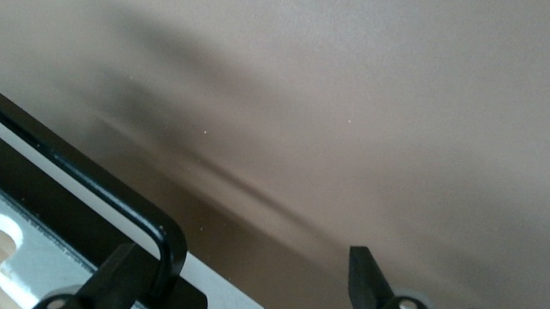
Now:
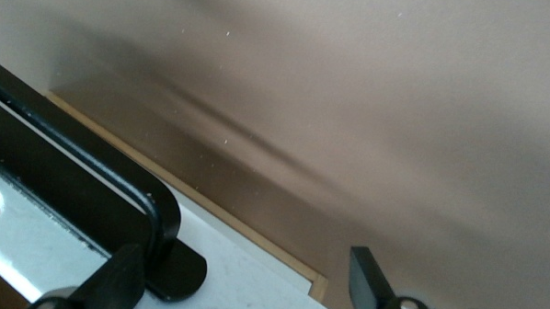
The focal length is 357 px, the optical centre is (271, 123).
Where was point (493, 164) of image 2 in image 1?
[439, 253]
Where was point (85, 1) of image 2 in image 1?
[80, 100]
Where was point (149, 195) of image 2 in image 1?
moved
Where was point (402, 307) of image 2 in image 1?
on the gripper
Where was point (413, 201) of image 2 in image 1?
hidden
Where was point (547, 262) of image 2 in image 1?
out of view
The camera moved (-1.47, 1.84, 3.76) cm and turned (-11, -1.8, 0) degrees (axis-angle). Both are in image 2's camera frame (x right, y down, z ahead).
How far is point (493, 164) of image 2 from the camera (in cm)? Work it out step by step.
In image 1: (439, 253)
Lens distortion: small
Without the rotation = (439, 253) rotated by (11, 1.8, 0) degrees = (444, 181)
Disparity in x = 444 - 493 = -49 px
Pixels from centre = 444 - 271 = 173 px
Depth = (focal length * move right - pixels from centre * move ahead) / disparity = (357 * (-1.47) - 173 * 3.76) / (-49) = (-524.79 - 650.48) / (-49) = -1175.27 / (-49) = 24.0 cm
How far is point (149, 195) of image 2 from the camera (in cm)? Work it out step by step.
In image 1: it moved, so can't triangulate
Depth ≈ 14.3 cm
